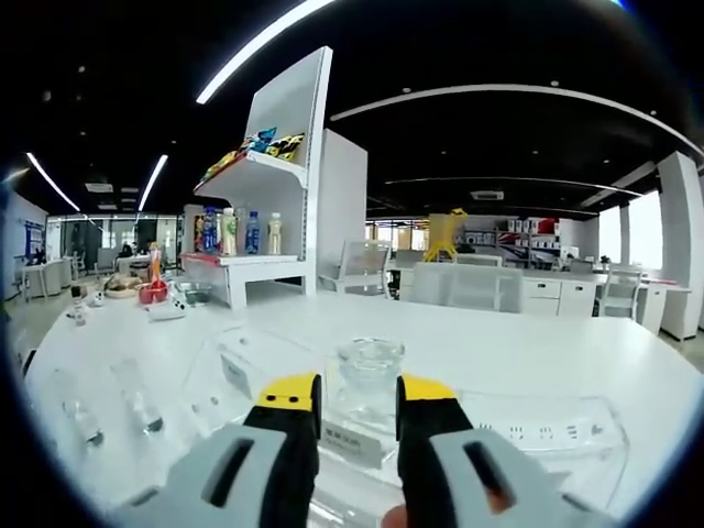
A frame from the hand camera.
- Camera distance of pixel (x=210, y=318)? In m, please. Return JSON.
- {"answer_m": 0.569}
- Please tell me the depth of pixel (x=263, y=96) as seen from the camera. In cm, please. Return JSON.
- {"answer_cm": 115.5}
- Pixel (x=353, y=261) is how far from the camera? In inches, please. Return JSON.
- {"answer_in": 74.6}
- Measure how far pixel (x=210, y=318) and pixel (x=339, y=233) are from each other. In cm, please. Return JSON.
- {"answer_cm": 261.5}
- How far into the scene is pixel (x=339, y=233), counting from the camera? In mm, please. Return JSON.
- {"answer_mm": 3114}
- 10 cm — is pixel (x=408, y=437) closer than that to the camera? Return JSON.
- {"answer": true}
